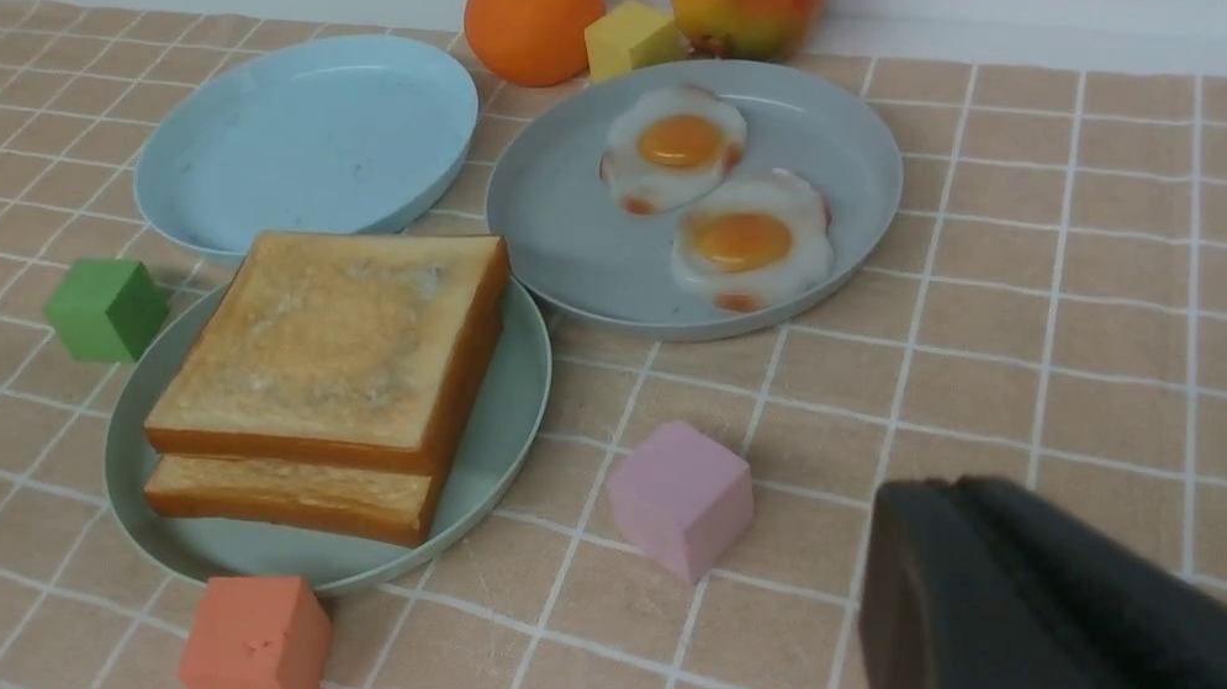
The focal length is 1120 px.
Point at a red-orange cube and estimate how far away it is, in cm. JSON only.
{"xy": [254, 645], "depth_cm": 37.0}
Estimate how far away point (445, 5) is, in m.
0.72
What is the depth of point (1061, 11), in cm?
56.1
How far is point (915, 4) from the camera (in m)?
0.59
